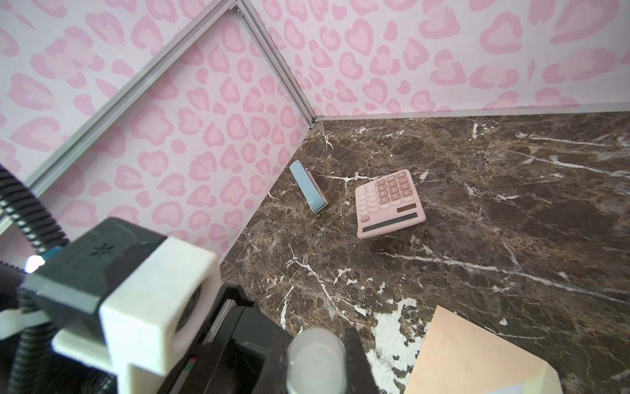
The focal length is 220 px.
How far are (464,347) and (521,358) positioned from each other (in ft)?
0.18

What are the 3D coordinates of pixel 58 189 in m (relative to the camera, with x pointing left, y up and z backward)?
(0.525, 0.017, -0.454)

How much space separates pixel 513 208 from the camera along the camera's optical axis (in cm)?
33.6

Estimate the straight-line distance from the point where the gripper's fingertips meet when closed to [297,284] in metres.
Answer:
0.39

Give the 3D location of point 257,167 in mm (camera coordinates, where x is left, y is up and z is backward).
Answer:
(188, 95, -749)

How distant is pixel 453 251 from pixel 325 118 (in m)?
0.57

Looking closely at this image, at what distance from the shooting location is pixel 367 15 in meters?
0.46

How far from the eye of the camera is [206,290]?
90mm

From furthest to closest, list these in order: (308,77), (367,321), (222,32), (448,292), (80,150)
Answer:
(308,77), (222,32), (80,150), (367,321), (448,292)

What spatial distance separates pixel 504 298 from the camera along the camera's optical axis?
0.945ft

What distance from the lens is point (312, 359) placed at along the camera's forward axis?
79 millimetres

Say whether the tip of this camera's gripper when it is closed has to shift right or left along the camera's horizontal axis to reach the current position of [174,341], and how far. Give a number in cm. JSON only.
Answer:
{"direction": "left", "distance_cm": 4.4}

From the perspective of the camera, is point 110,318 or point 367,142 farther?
point 367,142

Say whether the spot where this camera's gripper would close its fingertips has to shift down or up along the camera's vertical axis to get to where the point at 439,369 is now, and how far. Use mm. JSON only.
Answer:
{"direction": "down", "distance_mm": 157}

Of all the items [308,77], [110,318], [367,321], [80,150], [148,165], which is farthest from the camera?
[308,77]

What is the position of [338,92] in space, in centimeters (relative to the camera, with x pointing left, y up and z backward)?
(-7.6, 30.3, -67.8)

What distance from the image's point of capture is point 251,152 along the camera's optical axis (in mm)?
725

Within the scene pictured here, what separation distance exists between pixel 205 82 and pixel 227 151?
0.583ft

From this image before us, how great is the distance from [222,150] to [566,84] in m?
0.76

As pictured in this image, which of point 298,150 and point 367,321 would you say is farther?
point 298,150

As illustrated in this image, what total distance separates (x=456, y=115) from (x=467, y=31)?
0.484 ft

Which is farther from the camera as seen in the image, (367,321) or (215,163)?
(215,163)

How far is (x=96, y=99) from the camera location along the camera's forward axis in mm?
464

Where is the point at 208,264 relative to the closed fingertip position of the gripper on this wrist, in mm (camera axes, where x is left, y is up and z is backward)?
(38, 27, 13)

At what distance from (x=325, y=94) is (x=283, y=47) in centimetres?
17.7

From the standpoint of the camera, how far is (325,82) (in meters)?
0.67

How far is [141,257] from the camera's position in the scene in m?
0.07
